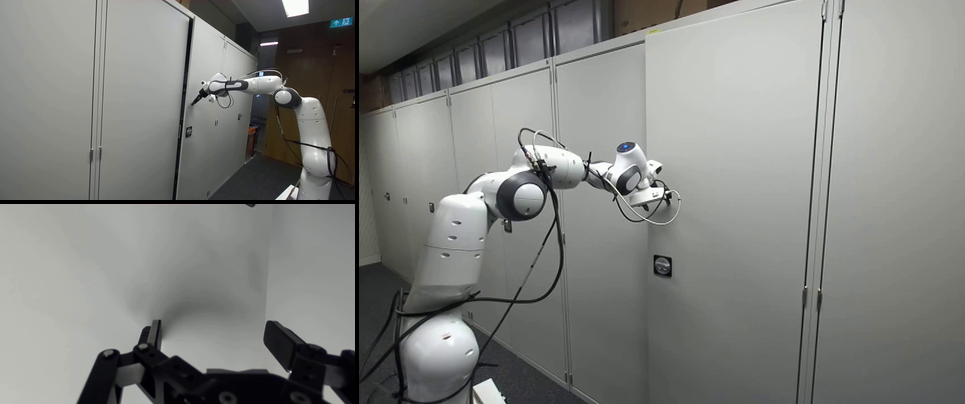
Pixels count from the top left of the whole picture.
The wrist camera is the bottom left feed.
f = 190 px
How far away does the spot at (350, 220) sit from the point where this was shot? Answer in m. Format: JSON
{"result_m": 0.549}
